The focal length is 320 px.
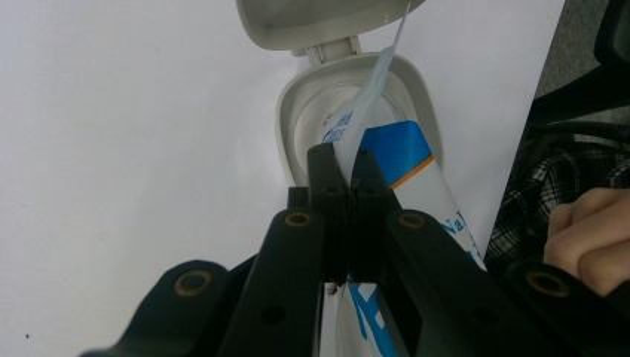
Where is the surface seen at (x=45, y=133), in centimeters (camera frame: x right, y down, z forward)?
(-19.3, -3.3, 22.8)

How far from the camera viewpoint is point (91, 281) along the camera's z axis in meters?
0.236

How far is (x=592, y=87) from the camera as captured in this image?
368 mm

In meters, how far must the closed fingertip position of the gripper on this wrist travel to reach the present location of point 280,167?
0.140

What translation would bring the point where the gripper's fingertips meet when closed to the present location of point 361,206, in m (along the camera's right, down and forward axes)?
(0.003, 0.005, -0.025)

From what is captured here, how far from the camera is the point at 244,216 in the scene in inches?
9.66

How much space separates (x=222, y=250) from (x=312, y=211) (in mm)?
183

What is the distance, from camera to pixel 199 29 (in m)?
0.235

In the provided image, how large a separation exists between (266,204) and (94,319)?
153mm

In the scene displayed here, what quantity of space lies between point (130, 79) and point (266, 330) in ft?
0.791

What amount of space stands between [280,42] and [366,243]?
0.302 feet

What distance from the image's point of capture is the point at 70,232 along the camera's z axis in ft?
0.766

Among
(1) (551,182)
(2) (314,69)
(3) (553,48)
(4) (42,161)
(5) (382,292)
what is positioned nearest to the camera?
(5) (382,292)

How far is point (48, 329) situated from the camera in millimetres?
235

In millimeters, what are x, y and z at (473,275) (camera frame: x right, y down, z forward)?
(30, 18, 60)

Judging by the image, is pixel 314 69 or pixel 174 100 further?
pixel 174 100

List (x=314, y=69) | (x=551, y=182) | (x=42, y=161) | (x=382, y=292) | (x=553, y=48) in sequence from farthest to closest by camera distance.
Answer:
(x=553, y=48) > (x=551, y=182) > (x=42, y=161) > (x=314, y=69) > (x=382, y=292)

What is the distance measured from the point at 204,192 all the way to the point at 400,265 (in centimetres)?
19.9

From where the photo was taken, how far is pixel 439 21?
25.2 cm

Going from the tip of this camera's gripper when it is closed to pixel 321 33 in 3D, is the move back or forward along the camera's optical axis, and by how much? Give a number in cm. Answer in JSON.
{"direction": "forward", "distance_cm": 2.6}

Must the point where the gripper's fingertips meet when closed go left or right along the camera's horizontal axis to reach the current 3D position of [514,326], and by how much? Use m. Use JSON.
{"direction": "right", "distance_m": 0.021}

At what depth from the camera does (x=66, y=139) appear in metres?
0.230

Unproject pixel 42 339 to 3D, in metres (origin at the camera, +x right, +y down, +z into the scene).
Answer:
(-0.200, 0.118, 0.235)

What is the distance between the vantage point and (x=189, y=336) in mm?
51

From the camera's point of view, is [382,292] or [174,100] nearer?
[382,292]

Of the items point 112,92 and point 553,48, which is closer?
point 112,92

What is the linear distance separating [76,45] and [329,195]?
24.4cm
